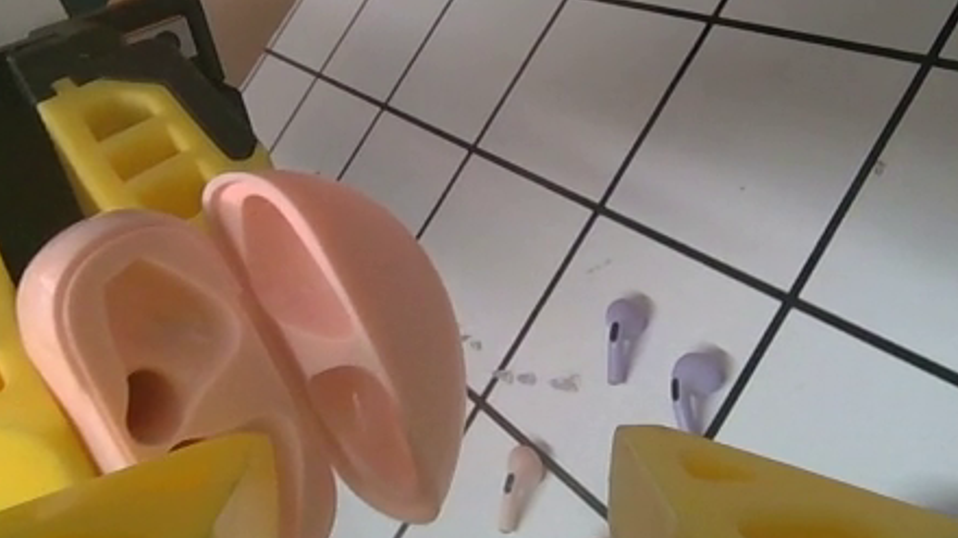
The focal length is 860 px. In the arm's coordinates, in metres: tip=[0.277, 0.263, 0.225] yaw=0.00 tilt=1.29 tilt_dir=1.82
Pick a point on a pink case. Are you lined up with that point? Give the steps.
Pink case: pixel (290, 316)
Where the gripper would land if lowered straight down: below the picture
Error right in the picture ≈ -0.013 m
Error up in the picture ≈ 0.020 m
Picture right, in the arm's axes = (cos(yaw), sin(yaw)) = (cos(0.00), sin(0.00)) = (1.000, 0.000)
Picture up, in the arm's axes = (-sin(yaw), cos(yaw)) = (0.000, 1.000)
Move = error right * picture right + error up * picture up = -0.013 * (1.000, 0.000) + 0.020 * (0.000, 1.000) = (-0.013, 0.020) m
Target = tip + move = (0.277, 0.263) + (-0.013, 0.020) = (0.264, 0.283) m
Distance to move = sqrt((-0.013)^2 + 0.020^2) = 0.024 m
Lined up (within 0.02 m)? 0.024 >= 0.02, so no
